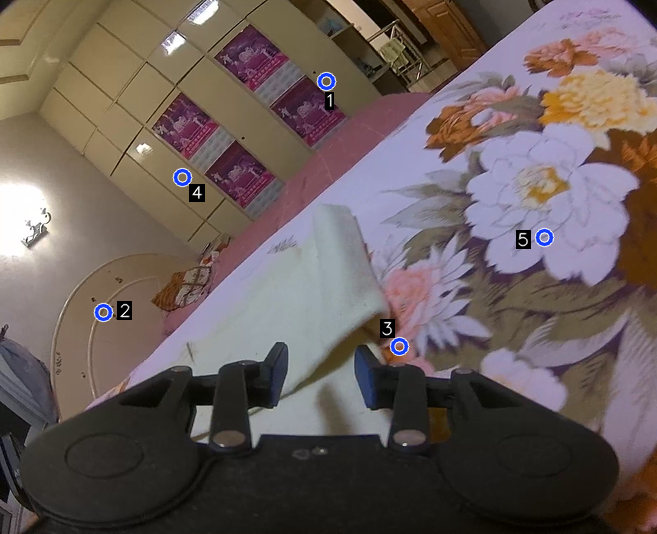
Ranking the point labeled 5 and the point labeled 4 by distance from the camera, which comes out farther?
Seen from the camera, of the point labeled 5 and the point labeled 4 the further one is the point labeled 4.
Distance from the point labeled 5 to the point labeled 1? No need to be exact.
The distance separating the point labeled 1 and the point labeled 5 is roughly 2.5 m.
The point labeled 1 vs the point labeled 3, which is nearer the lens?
Between the point labeled 1 and the point labeled 3, the one that comes first in depth is the point labeled 3.
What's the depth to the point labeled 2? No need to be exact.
The depth of the point labeled 2 is 1.4 m.
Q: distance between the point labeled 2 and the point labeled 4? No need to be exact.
The point labeled 2 and the point labeled 4 are 1.4 m apart.
